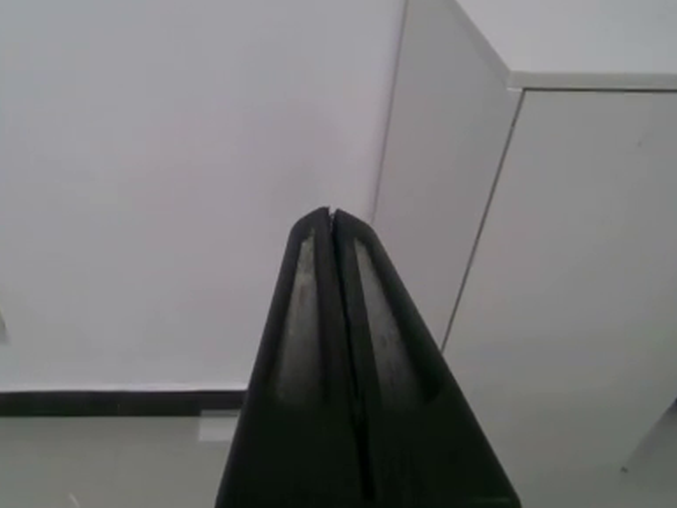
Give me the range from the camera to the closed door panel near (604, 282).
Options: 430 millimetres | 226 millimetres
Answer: 430 millimetres
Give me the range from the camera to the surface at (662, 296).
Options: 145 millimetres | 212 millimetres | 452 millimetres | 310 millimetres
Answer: 452 millimetres
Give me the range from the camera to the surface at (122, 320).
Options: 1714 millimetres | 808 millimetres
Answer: 808 millimetres
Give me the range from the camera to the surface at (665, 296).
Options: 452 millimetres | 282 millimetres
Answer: 452 millimetres
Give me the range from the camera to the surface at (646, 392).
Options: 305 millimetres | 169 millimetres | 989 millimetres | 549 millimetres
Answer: 549 millimetres
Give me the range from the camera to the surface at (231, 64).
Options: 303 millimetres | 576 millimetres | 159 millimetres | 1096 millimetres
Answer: 576 millimetres
